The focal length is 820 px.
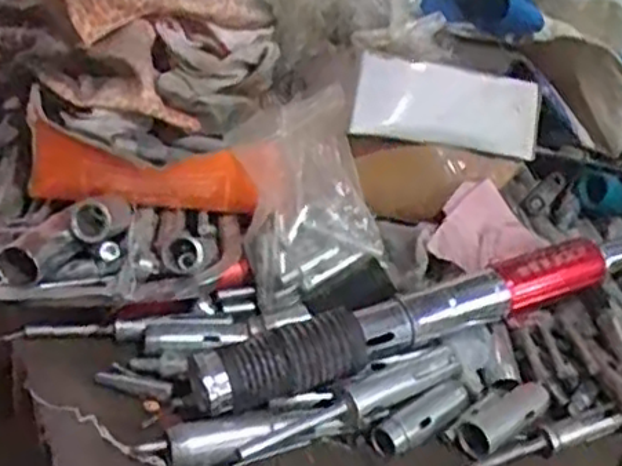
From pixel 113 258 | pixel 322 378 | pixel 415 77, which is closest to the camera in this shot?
pixel 322 378

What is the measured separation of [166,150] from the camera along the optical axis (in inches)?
22.06

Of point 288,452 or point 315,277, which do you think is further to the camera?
point 315,277

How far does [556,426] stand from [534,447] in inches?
0.86

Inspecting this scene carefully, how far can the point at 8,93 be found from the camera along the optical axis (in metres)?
0.646

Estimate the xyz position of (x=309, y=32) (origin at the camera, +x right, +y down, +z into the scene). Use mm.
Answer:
(-1, -171, 700)

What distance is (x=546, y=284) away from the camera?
0.564 metres

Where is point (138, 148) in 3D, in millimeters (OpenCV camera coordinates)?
(-112, -55, 539)

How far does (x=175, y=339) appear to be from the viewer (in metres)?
0.549

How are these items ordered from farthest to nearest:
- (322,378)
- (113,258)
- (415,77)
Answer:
(415,77)
(113,258)
(322,378)

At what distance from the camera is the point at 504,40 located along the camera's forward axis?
660 mm

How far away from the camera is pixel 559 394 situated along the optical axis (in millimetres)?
530

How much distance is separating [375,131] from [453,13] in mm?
127

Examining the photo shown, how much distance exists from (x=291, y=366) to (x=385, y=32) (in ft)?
0.952

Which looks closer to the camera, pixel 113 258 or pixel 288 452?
pixel 288 452

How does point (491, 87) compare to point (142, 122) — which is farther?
point (491, 87)

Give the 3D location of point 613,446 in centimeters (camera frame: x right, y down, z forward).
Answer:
(19.1, 13.5, 51.2)

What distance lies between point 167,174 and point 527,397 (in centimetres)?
28.0

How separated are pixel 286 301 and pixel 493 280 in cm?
14.6

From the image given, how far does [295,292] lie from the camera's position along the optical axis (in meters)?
0.585

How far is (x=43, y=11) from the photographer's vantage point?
23.03 inches

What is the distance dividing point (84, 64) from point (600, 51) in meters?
0.401

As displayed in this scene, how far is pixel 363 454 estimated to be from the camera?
19.33 inches
